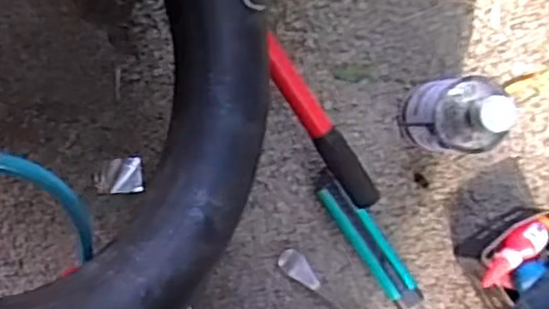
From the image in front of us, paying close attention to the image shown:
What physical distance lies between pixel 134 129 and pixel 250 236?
5.95 inches

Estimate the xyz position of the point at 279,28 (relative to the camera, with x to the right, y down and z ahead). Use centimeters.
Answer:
(0.2, -11.7, 66.3)

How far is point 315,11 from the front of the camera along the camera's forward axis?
67.2 centimetres

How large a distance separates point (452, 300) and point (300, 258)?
0.158m

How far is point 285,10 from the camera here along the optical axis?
66.3 cm

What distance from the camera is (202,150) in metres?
0.471

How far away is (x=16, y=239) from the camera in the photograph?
1.985ft

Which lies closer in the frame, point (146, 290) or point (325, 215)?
point (146, 290)

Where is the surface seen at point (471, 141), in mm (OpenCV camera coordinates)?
(159, -11, 630)

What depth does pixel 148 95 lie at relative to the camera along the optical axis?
63.3 centimetres

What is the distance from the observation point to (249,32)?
0.485 metres

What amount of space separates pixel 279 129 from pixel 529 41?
0.251 metres

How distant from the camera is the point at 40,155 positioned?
611 millimetres

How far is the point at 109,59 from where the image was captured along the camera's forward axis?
62.1cm

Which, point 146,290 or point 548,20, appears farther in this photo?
point 548,20

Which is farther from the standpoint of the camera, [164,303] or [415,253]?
[415,253]

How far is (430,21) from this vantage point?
0.698 m

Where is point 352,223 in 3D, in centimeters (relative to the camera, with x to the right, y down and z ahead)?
(6.9, 6.5, 67.2)

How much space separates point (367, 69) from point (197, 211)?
0.292m

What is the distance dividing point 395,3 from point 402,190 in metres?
0.176

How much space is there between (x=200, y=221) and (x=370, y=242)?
0.268 meters
